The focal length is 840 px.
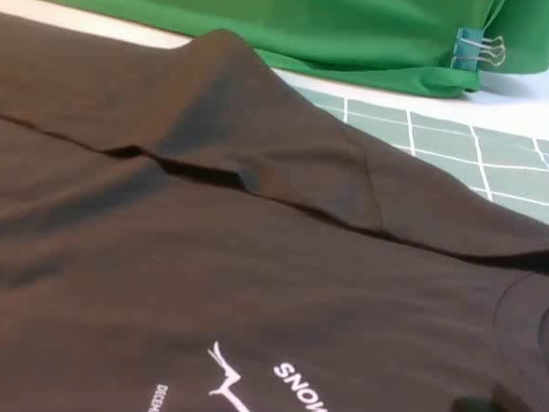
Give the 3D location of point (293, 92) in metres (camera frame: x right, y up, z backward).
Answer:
(0.012, 0.074, -0.549)

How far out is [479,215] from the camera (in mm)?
468

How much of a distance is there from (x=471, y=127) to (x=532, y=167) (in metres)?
0.06

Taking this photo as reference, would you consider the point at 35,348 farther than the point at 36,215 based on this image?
No

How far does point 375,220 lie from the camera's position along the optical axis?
44.6cm

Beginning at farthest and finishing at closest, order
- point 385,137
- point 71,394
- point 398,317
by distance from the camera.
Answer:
point 385,137, point 398,317, point 71,394

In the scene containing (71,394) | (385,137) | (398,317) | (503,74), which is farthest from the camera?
(503,74)

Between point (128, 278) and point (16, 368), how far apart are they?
0.07 meters

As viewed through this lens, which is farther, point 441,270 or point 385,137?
point 385,137

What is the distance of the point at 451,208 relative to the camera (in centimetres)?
47.0

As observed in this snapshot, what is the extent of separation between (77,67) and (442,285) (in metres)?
0.27

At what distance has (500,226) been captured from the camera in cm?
46.3

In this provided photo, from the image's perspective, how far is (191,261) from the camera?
15.26 inches

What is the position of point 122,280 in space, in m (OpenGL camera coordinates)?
(-0.066, -0.033, -0.367)

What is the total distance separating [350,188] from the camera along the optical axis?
0.47 metres

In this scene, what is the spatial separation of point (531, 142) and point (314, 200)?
21.6cm

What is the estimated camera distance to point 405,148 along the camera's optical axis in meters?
0.55

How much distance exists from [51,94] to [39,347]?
218mm

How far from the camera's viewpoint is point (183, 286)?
14.62 inches

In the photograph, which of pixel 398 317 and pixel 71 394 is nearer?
pixel 71 394

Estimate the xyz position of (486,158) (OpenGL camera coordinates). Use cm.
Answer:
(13.9, 3.1, -55.8)

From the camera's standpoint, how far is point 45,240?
381 millimetres

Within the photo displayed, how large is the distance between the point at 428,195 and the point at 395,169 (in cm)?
2.7
